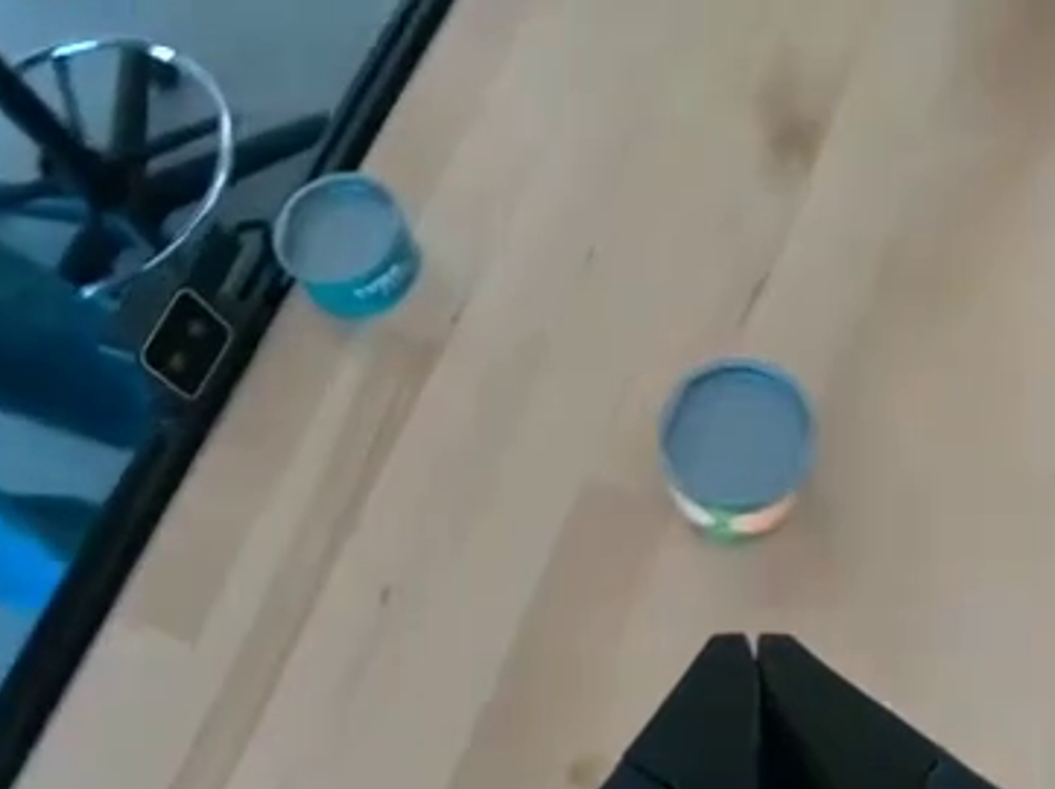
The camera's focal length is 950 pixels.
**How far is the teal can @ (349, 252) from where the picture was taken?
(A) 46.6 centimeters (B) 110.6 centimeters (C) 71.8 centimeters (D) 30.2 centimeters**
(A)

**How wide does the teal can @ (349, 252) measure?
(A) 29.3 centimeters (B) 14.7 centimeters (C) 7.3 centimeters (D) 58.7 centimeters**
(C)

